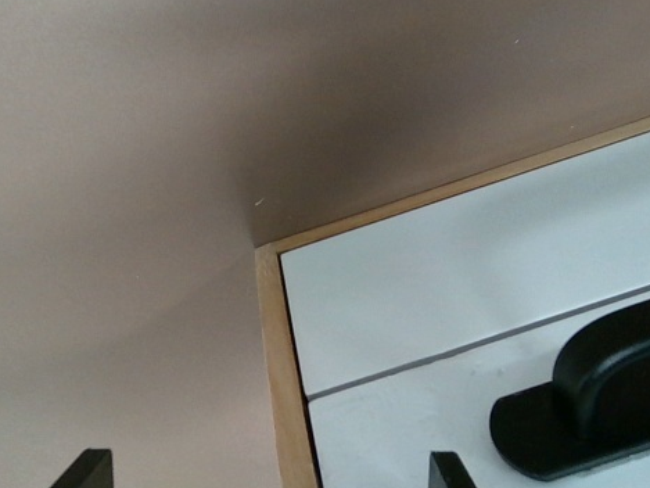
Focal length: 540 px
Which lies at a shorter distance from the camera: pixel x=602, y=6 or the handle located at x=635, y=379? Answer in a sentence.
It looks like the handle located at x=635, y=379 is nearer.

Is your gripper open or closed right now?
It's open.

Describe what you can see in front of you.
A white surface made of flat panels, with a dark seam between them, sits at an angle on the right and is edged with light wood. A black handle-like piece is fixed to it near the right edge of the view. Plain brownish-beige surfaces fill the rest, and the dark tips of my gripper show along the bottom.

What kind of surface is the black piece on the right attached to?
A white panel with wood edging.

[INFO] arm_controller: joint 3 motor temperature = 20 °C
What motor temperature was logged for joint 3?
20 °C

